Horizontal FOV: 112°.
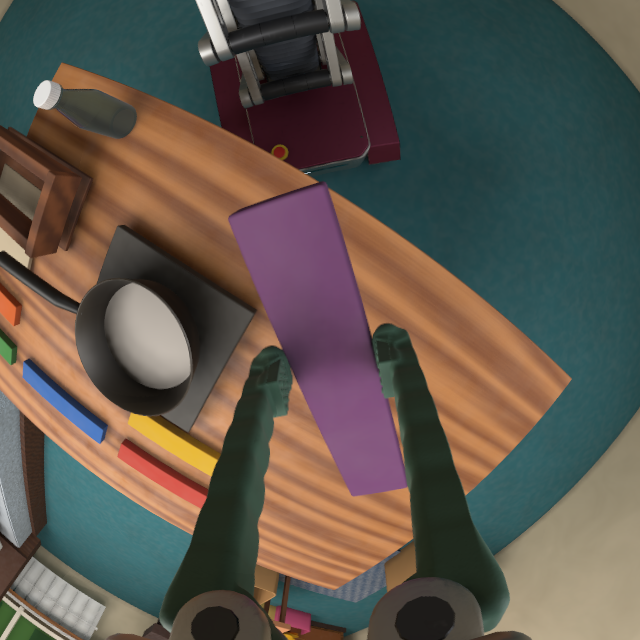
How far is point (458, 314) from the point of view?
0.398 meters

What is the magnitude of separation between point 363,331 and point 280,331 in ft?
0.133

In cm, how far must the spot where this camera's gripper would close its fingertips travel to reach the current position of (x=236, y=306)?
23.6

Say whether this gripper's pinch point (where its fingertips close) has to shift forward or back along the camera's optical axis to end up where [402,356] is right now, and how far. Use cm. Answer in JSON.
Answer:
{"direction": "back", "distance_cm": 3.7}

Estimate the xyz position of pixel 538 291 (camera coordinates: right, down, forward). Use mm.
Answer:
(918, -120, 1165)

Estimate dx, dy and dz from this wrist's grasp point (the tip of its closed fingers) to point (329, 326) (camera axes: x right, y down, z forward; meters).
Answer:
(-0.002, -0.017, -0.014)

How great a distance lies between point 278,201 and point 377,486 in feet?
0.680

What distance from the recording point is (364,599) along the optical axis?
6.194ft

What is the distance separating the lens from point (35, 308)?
0.427 m

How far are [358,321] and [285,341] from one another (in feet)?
0.124

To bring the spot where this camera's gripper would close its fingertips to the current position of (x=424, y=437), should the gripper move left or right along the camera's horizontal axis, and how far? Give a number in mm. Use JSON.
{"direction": "right", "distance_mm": 22}

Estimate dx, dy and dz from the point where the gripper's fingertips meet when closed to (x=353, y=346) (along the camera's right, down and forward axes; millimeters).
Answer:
(11, -7, -10)

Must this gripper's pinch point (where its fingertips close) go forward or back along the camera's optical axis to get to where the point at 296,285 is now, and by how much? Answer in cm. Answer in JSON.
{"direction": "back", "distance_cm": 2.4}

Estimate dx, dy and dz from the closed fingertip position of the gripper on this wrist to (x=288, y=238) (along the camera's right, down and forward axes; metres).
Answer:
(-0.020, -0.055, -0.034)

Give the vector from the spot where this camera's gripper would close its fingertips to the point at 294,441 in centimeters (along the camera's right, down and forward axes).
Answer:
(-4.4, 16.1, 29.4)

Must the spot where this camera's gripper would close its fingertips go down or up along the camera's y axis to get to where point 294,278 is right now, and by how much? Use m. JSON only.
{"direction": "up", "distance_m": 0.039}

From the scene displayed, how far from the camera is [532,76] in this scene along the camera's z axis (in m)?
0.895

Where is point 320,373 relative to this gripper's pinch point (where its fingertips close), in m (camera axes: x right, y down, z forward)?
(-0.006, 0.008, 0.000)

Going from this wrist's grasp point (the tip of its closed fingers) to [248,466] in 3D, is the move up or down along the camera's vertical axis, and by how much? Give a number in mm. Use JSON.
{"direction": "down", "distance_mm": 22}

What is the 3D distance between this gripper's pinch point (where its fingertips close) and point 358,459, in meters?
0.084
